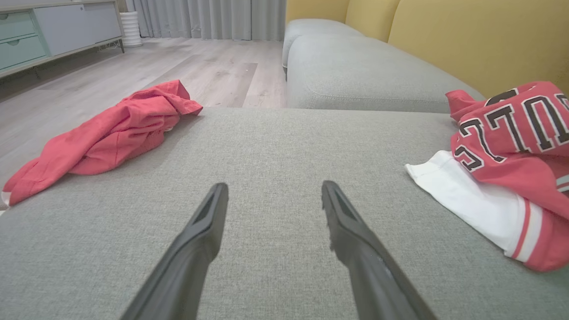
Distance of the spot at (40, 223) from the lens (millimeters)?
219 mm.
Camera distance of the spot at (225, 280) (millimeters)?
182 mm.
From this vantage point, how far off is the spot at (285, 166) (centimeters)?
29.6 cm.
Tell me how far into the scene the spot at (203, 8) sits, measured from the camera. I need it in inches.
131.4 in.
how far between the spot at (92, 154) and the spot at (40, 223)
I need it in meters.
0.089 m.
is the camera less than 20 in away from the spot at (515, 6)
Nope.
